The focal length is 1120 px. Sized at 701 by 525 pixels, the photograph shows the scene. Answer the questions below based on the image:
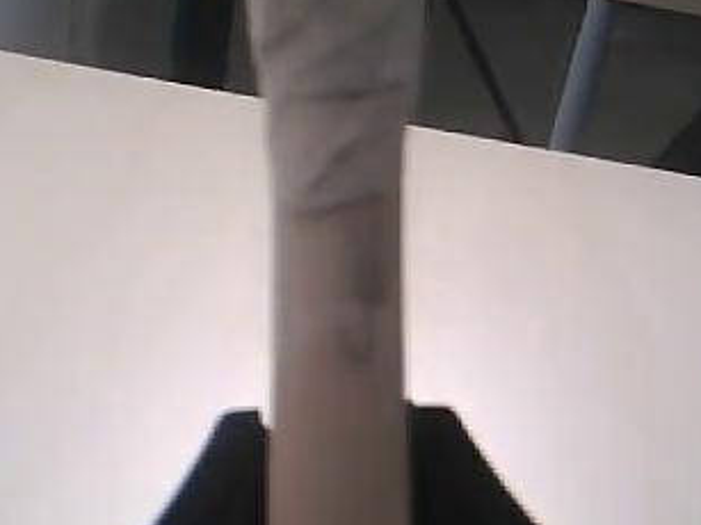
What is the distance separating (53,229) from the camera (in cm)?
62.5

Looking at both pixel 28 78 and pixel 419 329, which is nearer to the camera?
pixel 419 329

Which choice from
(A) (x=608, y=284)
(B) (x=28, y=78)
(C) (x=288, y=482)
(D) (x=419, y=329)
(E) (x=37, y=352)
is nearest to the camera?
(C) (x=288, y=482)

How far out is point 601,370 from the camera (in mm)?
596

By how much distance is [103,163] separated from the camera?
0.707 m

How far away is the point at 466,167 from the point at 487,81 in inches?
90.16

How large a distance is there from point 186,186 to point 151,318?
0.158 metres

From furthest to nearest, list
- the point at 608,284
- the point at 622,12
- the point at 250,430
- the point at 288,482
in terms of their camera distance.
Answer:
the point at 622,12 > the point at 608,284 > the point at 250,430 > the point at 288,482

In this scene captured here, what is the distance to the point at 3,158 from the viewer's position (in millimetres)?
689

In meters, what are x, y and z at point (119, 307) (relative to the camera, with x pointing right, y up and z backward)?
(-0.117, -0.022, -0.569)

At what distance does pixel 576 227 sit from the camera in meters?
0.751

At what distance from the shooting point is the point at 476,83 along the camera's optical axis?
3.064m

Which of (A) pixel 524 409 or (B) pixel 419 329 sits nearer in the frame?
(A) pixel 524 409

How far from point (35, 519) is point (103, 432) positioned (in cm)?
5.8

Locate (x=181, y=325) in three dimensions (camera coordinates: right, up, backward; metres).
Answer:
(-0.085, -0.031, -0.564)

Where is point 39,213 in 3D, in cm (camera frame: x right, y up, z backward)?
(-17.7, 2.8, -63.8)

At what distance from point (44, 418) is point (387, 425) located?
0.420 meters

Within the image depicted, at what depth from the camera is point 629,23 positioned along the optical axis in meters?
1.661

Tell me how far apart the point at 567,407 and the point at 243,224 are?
0.732 feet

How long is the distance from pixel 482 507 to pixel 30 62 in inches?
31.50

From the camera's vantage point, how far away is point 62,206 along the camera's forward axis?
650mm

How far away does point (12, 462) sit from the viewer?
0.456 metres

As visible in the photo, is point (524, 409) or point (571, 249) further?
point (571, 249)
